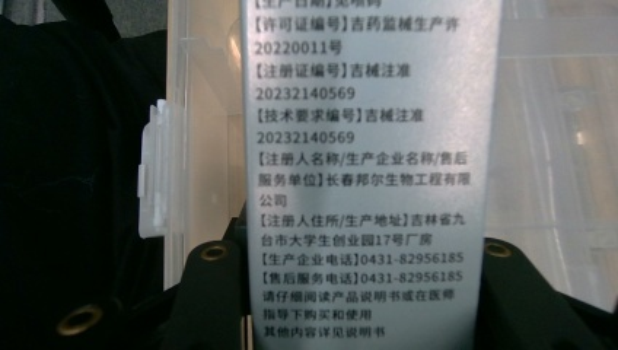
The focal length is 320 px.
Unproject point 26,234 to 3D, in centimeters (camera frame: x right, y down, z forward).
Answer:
(-18.3, 3.9, 20.4)

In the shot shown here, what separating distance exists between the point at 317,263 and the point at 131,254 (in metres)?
0.249

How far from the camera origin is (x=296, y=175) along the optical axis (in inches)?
2.30

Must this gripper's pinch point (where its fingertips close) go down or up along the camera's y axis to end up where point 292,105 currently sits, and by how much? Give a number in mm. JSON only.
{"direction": "up", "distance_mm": 19}

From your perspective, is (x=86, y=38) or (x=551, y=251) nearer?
(x=551, y=251)

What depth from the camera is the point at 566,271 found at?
247 millimetres

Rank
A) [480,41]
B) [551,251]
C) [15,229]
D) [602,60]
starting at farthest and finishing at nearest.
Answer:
[602,60], [551,251], [15,229], [480,41]

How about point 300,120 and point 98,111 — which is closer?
point 300,120

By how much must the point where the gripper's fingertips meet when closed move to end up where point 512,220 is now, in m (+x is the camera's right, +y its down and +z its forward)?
(0.155, 0.031, 0.140)

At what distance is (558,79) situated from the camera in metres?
0.277

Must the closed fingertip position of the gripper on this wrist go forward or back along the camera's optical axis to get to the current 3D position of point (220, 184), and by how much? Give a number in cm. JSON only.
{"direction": "forward", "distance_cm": 13.0}

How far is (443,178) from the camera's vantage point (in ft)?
0.194

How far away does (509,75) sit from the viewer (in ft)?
0.904

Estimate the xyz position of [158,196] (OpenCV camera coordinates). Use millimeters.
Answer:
(-70, 10, 146)

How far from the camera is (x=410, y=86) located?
0.056 meters

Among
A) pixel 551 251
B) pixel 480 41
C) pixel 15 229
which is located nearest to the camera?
pixel 480 41

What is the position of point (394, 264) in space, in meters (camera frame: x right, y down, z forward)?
(0.017, 0.017, 0.061)

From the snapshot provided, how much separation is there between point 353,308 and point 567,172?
0.949ft

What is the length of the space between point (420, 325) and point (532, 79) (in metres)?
0.297

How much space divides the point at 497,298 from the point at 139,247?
270 millimetres

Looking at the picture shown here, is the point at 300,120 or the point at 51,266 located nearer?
the point at 300,120

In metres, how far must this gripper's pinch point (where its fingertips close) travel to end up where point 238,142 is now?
0.159

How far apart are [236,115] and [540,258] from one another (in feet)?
0.876

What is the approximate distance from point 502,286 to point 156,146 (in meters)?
0.147

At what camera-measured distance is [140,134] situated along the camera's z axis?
27.9cm

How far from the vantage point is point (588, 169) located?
10.38 inches

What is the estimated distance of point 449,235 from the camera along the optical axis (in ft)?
0.199
